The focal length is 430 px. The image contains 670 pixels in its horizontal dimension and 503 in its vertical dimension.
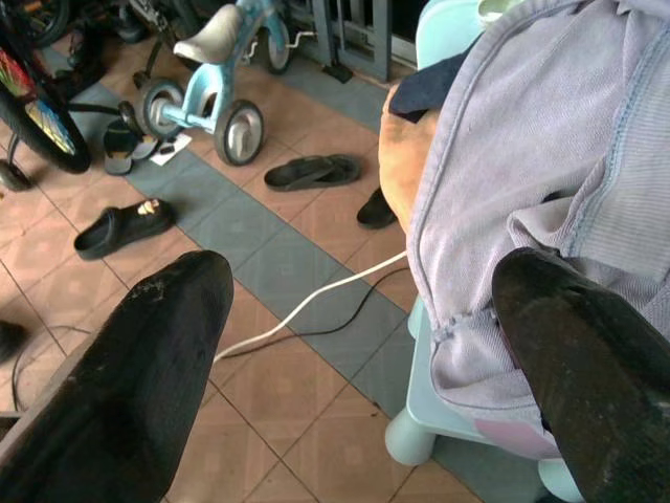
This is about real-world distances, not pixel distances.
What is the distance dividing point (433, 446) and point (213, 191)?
782 millimetres

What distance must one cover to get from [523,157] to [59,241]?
1178 mm

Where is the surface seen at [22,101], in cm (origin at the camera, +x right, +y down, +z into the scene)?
(-78.9, -36.7, 104.4)

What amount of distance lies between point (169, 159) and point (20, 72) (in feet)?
1.292

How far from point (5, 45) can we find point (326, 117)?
0.804 metres

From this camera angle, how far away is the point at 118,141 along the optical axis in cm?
117.4

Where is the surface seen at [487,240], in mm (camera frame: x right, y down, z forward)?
(75, -5, 216)

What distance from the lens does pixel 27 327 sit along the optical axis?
967 millimetres

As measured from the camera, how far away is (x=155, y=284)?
0.247 ft

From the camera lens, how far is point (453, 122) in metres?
0.231

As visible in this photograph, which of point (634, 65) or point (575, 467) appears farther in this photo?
point (634, 65)

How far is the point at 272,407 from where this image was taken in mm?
836

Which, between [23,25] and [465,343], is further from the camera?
[23,25]

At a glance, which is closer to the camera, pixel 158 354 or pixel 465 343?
pixel 158 354

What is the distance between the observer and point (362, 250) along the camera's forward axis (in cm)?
97.1

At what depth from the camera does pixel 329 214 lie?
1025 millimetres

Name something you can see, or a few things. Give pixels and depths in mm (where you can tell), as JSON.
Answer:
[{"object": "pale blue plastic stool", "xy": [440, 420], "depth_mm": 532}, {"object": "white cable", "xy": [333, 285]}]

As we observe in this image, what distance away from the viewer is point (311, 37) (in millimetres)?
1221
